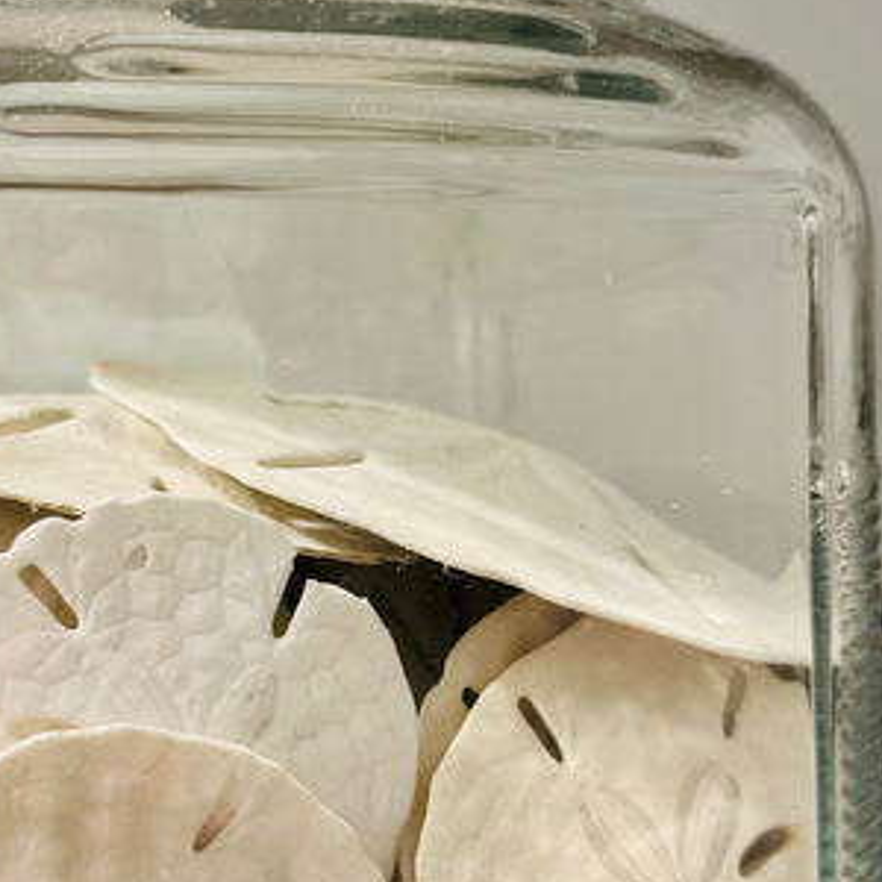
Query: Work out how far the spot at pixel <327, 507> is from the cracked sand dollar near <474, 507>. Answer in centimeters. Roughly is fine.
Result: Approximately 2 cm.
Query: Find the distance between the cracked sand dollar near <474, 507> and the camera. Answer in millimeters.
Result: Approximately 326 mm.
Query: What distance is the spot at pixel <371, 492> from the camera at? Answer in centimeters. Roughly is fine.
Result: Approximately 32 cm.
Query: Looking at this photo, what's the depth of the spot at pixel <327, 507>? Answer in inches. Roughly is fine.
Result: Approximately 12 in.
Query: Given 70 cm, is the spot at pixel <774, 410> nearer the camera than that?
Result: Yep.
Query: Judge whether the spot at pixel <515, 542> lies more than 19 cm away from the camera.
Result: Yep.
